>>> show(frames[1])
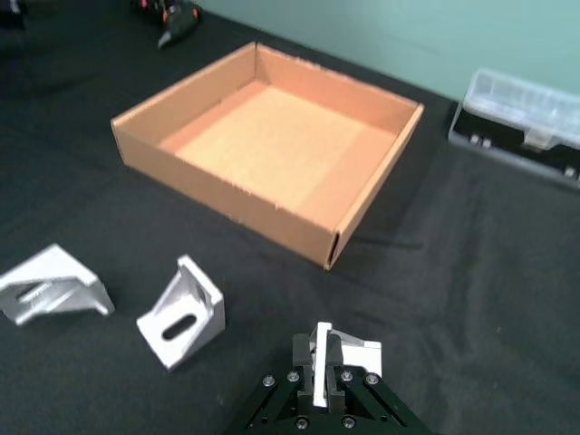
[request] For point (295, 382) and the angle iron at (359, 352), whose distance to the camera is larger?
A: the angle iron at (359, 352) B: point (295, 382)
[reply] A: the angle iron at (359, 352)
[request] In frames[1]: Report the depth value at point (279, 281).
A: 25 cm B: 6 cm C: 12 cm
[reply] A: 25 cm
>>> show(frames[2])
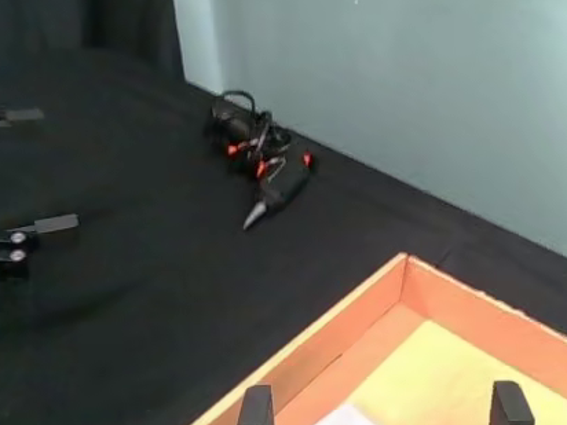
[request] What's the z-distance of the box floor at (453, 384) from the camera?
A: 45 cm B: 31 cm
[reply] B: 31 cm
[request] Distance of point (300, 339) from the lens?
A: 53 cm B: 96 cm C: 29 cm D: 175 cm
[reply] C: 29 cm
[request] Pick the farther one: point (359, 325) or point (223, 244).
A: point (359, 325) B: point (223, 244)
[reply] B: point (223, 244)
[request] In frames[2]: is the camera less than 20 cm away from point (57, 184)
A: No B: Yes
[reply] A: No
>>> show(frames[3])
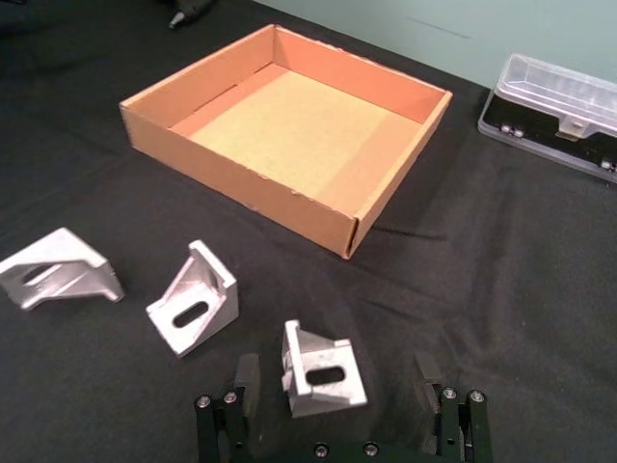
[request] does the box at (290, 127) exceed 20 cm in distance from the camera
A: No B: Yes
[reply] B: Yes
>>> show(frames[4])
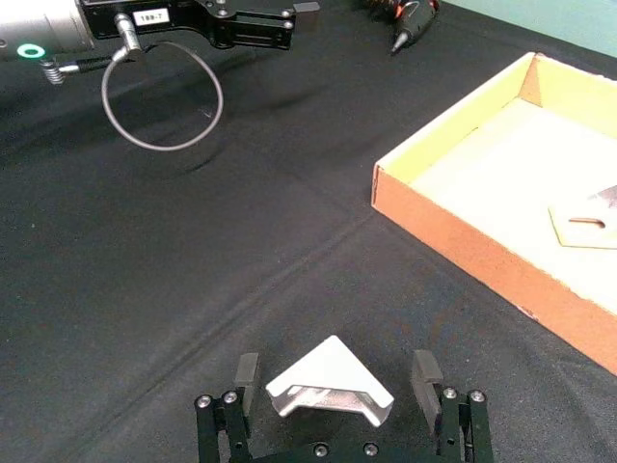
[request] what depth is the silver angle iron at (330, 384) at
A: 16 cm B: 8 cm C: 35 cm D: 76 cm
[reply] A: 16 cm
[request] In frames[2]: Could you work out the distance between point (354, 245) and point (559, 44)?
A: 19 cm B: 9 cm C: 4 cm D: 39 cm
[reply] D: 39 cm
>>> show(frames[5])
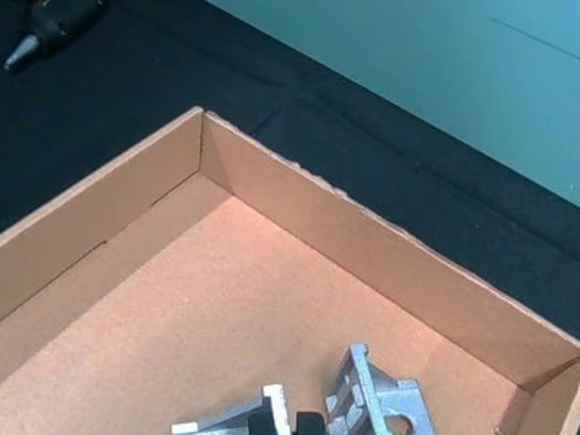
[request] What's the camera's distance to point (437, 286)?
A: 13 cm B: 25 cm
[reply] B: 25 cm
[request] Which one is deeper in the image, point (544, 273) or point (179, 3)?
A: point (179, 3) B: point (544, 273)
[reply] A: point (179, 3)
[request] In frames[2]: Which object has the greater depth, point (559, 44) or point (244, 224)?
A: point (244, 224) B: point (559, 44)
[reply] B: point (559, 44)
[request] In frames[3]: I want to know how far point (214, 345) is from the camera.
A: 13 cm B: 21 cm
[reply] B: 21 cm
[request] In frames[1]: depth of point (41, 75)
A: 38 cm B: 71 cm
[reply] A: 38 cm
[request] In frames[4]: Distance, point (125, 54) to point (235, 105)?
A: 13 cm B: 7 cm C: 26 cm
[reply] A: 13 cm
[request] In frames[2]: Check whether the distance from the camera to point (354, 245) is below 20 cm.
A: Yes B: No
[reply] B: No
